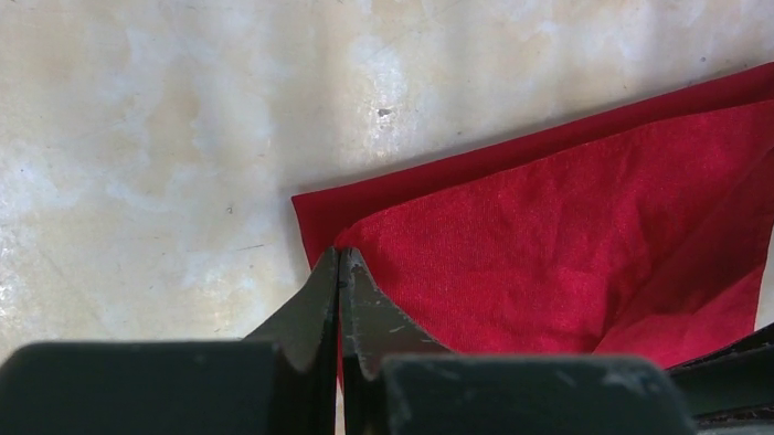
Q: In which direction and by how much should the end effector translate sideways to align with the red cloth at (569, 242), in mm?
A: 100 mm to the right.
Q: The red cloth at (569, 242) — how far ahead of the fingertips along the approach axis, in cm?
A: 3.9 cm.
